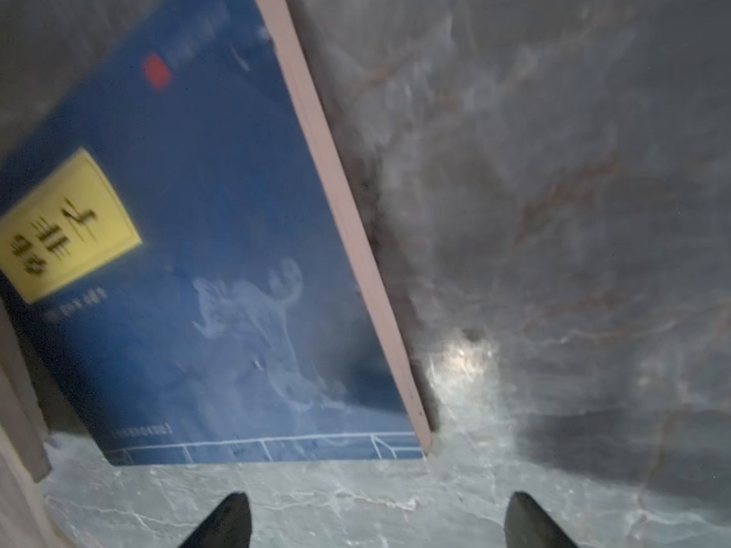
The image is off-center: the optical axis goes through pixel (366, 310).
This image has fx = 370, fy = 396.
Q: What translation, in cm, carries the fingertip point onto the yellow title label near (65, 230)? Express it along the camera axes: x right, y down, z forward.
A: (-11.5, -7.7, 4.1)
